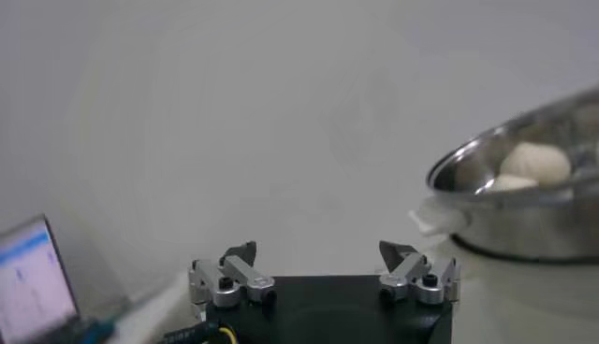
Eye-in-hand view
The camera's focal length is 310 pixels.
Has the laptop screen at [33, 279] got more than 27 cm of space between it and the camera? True or false?
True.
Which of the steamer at [524, 224] or the spot at [427, 145] is the shorter distance from the camera? Tell me briefly.
Going with the steamer at [524, 224].
Estimate how far from the lens the spot at [277, 134] is. I need it in centimetres. Tell me briefly.
67.2 cm or so.
Camera-to-spot at [389, 104] range in centimetres? Tell me briefly.
Roughly 64.9 cm from the viewpoint.
